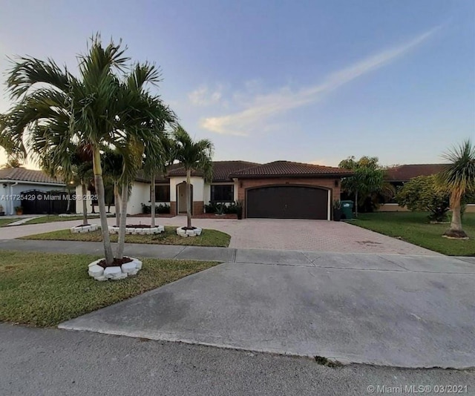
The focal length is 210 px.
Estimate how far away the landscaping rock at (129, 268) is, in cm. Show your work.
Opposite edges: (121, 267), (136, 267)
True size ≈ 32.6 cm
Size in pixels = 136 − 121 = 15 px
Distance from the camera = focal length × true size ÷ size in pixels = 210 × 32.6 ÷ 15 = 456.4 cm
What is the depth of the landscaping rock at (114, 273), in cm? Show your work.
Opposite edges: (103, 273), (122, 273)
True size ≈ 38.6 cm
Size in pixels = 122 − 103 = 19 px
Distance from the camera = focal length × true size ÷ size in pixels = 210 × 38.6 ÷ 19 = 426.6 cm
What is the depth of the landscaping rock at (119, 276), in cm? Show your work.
Opposite edges: (109, 277), (127, 275)
True size ≈ 38.6 cm
Size in pixels = √((127 − 109)² + (277 − 275)²) = 18 px
Distance from the camera = focal length × true size ÷ size in pixels = 210 × 38.6 ÷ 18 = 450.3 cm
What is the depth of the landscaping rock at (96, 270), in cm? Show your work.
Opposite edges: (88, 271), (103, 271)
True size ≈ 32.8 cm
Size in pixels = 103 − 88 = 15 px
Distance from the camera = focal length × true size ÷ size in pixels = 210 × 32.8 ÷ 15 = 459.2 cm
